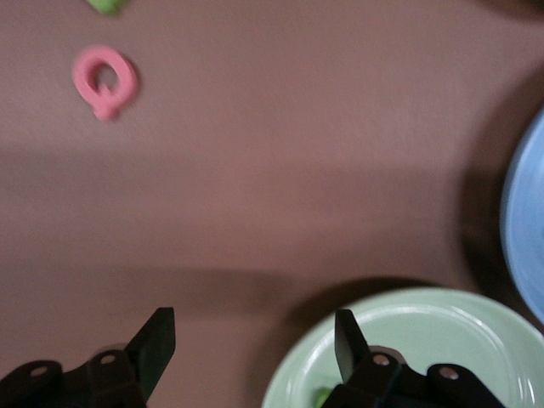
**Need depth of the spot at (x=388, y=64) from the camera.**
7.7 in

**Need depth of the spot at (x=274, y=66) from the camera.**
7.6 in

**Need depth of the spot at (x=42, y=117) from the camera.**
7.8 in

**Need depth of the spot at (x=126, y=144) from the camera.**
7.9 in

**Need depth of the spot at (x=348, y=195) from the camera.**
8.2 in

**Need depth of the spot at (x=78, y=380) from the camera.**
4.1 in

